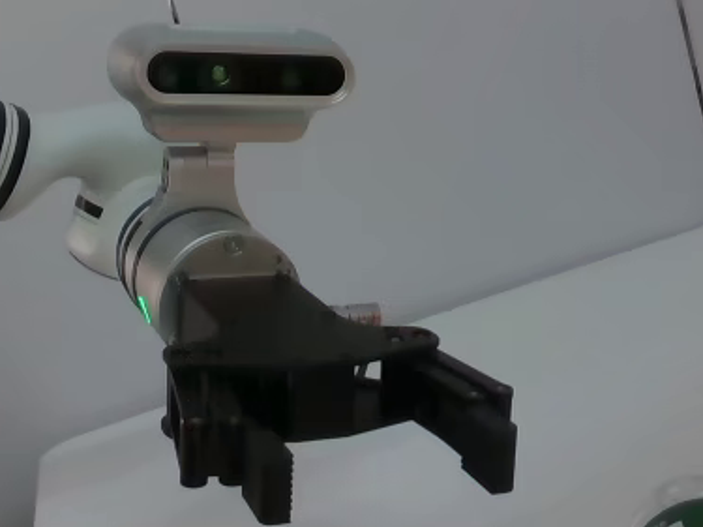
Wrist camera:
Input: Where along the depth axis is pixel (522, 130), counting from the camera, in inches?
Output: 36.5 inches
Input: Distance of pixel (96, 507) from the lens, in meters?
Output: 0.719 meters
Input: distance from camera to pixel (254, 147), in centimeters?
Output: 88.9 centimeters
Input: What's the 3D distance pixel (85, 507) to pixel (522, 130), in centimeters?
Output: 45.2 centimeters
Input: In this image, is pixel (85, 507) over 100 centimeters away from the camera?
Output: No
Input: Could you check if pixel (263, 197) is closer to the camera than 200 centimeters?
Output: Yes
